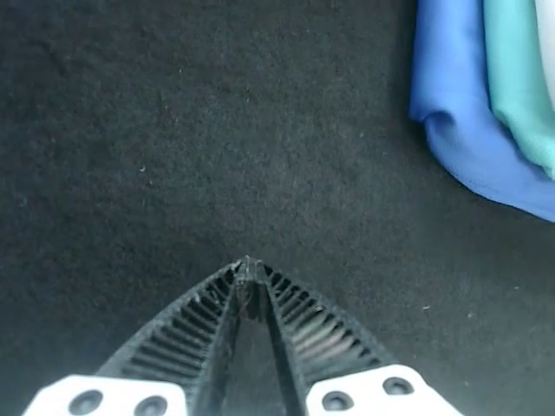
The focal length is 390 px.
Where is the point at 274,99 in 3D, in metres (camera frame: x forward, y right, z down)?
(0.174, 0.001, -0.045)

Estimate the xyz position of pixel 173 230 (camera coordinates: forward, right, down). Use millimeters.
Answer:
(151, -38, 11)

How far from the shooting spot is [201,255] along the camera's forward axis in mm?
150

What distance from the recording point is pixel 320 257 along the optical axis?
6.19 inches

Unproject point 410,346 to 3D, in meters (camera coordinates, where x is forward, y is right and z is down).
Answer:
(0.153, 0.053, 0.056)

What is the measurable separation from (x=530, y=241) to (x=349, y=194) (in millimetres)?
84

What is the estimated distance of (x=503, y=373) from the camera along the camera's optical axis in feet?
0.512

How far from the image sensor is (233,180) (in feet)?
0.527

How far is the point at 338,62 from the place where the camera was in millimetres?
185

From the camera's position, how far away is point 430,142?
6.83 inches

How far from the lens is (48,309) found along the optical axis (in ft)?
0.448

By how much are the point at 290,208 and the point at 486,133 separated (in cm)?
8.8

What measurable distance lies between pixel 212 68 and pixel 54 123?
0.067 meters

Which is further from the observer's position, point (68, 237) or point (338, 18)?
point (338, 18)

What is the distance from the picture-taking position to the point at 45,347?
0.133 meters

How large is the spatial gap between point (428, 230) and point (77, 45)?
167mm

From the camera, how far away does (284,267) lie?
0.154 m

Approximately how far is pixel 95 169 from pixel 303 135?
0.086 meters

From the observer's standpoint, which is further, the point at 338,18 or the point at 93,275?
the point at 338,18

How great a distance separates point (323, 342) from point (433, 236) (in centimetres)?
9.7
